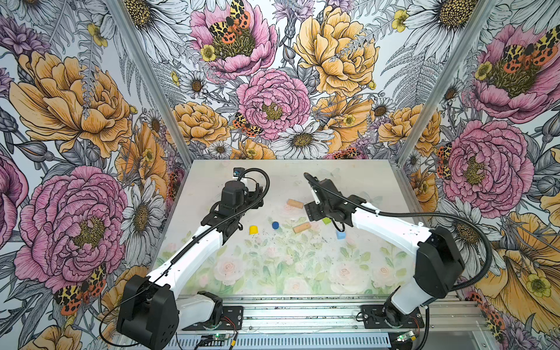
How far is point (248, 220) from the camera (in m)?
0.995
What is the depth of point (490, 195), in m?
0.740
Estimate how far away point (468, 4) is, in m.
0.746
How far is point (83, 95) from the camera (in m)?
0.609
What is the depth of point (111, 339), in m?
0.710
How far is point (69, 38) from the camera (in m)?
0.569
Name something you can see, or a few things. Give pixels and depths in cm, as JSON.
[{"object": "yellow wooden block", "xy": [253, 229], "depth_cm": 95.9}]
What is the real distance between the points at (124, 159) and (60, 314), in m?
0.456
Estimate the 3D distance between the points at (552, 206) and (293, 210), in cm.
80.2
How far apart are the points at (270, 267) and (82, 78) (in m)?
0.831
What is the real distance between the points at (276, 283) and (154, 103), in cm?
89.0
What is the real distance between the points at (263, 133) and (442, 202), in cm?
87.3
